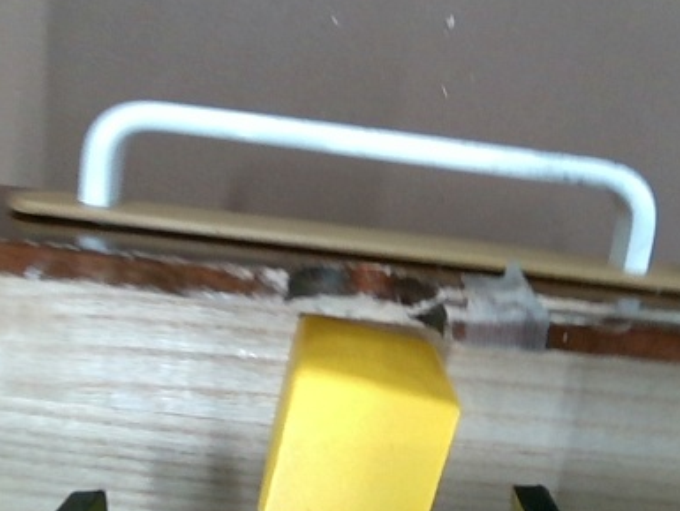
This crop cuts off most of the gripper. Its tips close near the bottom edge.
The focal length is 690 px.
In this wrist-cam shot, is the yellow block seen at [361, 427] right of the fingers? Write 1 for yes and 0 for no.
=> 1
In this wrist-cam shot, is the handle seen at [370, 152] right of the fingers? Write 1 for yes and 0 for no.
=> 1
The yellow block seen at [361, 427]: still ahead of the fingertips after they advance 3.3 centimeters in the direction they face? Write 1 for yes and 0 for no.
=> 0
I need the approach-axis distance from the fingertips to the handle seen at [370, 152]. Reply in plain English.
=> Along where the gripper points, the separation between its tips and the handle seen at [370, 152] is 1.4 inches.
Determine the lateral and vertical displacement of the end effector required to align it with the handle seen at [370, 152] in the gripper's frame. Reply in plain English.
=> To center the handle seen at [370, 152] on the tool axis, the gripper moves 0.6 inches right and 3.3 inches up.
